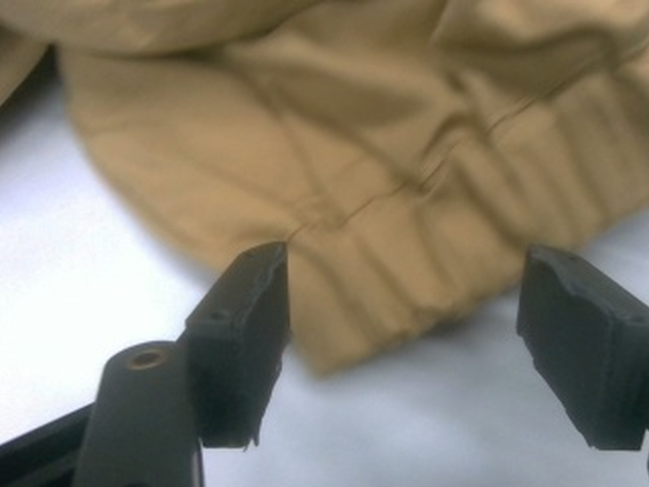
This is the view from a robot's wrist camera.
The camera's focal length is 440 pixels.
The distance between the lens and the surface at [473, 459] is 4.5 inches.
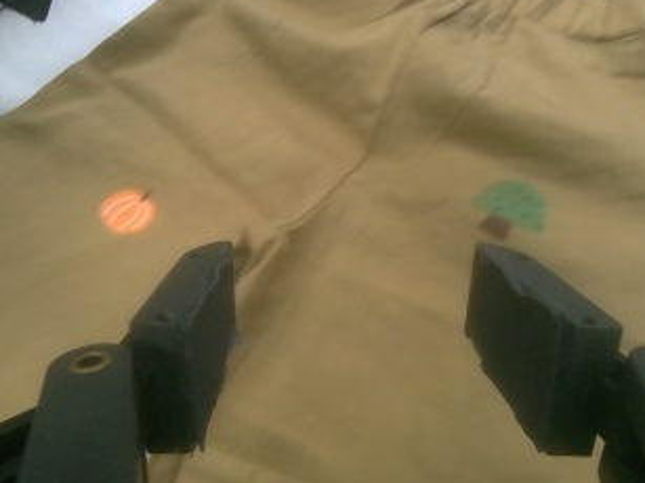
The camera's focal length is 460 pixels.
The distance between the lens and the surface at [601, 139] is 8.1 inches.
